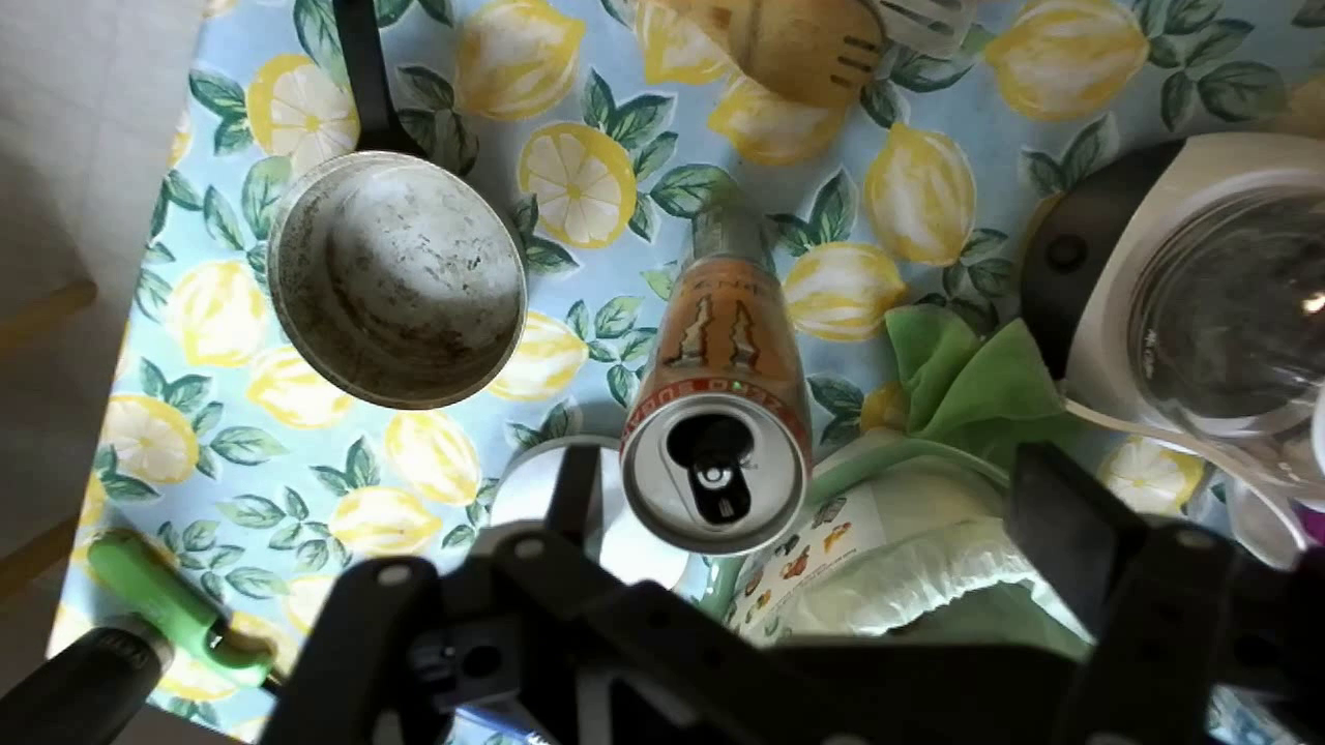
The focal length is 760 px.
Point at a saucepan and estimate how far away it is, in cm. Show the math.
Position in the image: (393, 255)
Opposite edges: (268, 277), (446, 171)
Apparent size = sqrt((446 - 268)^2 + (277 - 171)^2) = 207 px
Physical size ≈ 12.8 cm
Depth = focal length * physical size / apparent size = 760 * 12.8 / 207 = 47.0 cm
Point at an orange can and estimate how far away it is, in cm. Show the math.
Position in the image: (715, 451)
Opposite edges: (643, 381), (803, 381)
Apparent size = 803 - 643 = 160 px
Physical size ≈ 5.0 cm
Depth = focal length * physical size / apparent size = 760 * 5.0 / 160 = 23.8 cm
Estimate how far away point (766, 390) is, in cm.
21.7
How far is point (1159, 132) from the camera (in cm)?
45.8
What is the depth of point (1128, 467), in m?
0.540
